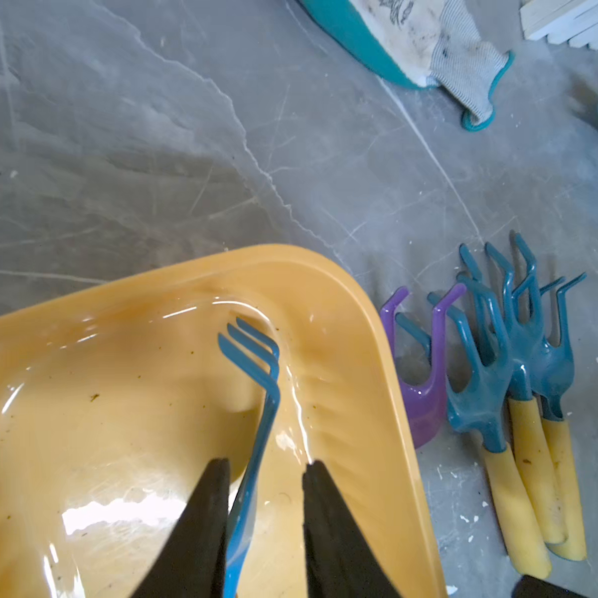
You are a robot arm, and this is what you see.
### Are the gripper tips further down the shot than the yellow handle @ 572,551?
no

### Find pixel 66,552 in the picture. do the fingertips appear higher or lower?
higher

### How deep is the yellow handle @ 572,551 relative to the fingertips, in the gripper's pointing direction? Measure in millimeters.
about 85 millimeters

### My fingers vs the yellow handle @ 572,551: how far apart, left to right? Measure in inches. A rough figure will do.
10 inches to the right

